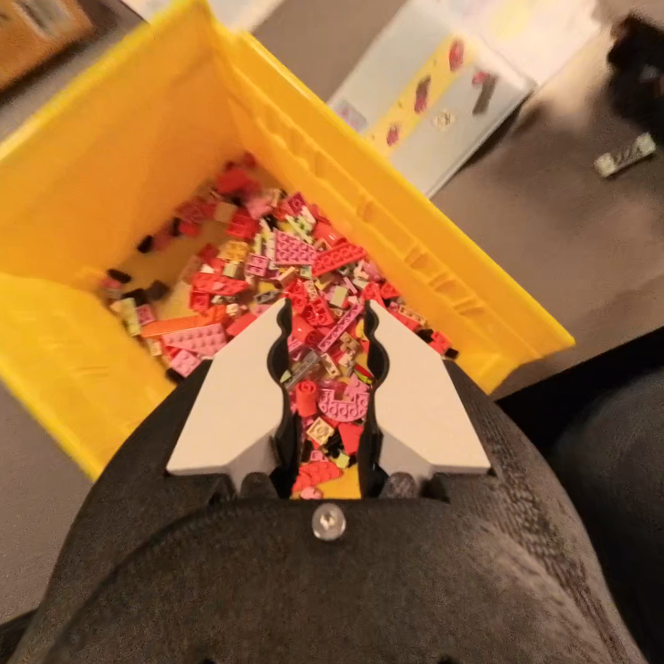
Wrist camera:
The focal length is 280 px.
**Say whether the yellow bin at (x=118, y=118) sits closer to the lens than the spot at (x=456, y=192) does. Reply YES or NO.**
YES.

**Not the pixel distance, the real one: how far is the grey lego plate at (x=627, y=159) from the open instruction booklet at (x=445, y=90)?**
Around 6.8 inches.

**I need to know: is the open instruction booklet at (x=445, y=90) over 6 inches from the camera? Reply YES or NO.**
YES.

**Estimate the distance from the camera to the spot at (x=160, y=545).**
Around 1.9 inches.

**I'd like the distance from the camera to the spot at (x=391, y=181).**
Around 5.9 inches.

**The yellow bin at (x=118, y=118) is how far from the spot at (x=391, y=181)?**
Around 6.6 inches.

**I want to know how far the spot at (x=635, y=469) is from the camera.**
Around 8.9 inches.

